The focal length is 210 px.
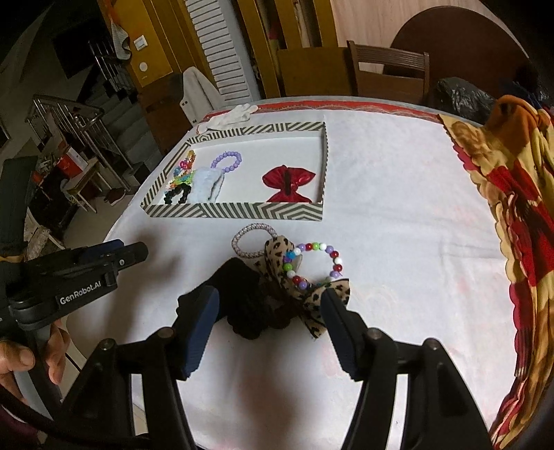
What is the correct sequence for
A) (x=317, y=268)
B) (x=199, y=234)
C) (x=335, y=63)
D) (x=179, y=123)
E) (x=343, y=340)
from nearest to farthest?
(x=343, y=340), (x=317, y=268), (x=199, y=234), (x=335, y=63), (x=179, y=123)

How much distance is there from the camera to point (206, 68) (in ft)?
2.858

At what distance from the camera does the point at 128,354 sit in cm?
6.2

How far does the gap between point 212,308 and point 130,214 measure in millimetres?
418

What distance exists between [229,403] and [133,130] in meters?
2.974

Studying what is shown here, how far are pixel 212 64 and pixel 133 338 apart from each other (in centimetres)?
127.8

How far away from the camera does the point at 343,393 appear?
0.527ft

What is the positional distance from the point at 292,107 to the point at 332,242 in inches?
18.04

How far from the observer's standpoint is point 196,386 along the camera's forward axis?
19.2 cm

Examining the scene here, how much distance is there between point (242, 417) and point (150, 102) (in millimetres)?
1386

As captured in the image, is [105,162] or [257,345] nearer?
[257,345]

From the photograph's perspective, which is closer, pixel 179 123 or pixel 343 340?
pixel 343 340

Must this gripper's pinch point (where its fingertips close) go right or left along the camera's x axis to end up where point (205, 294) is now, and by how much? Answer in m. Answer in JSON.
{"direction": "left", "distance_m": 0.034}

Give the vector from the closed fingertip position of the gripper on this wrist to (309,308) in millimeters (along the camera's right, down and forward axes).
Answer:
(41, 35, 73)

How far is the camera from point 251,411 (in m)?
0.168

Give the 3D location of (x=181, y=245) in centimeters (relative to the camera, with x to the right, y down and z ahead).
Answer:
(-13.5, 1.4, 31.4)

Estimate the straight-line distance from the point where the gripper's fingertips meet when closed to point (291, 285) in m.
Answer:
0.101

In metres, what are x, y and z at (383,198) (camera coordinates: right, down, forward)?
(0.174, -0.057, 0.280)

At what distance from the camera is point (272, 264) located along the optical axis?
0.239 meters

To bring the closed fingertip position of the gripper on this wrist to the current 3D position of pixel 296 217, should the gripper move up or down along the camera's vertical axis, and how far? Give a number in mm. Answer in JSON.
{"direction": "up", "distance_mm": 62}

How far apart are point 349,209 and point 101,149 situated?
2.533 meters

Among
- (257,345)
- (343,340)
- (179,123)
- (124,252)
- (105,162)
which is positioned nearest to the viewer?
(343,340)

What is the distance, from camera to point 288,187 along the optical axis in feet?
0.995

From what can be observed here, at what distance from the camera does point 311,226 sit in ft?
0.922

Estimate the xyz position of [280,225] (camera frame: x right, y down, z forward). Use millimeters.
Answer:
(18, -16, 293)

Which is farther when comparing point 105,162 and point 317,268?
point 105,162

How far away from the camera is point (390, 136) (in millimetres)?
364
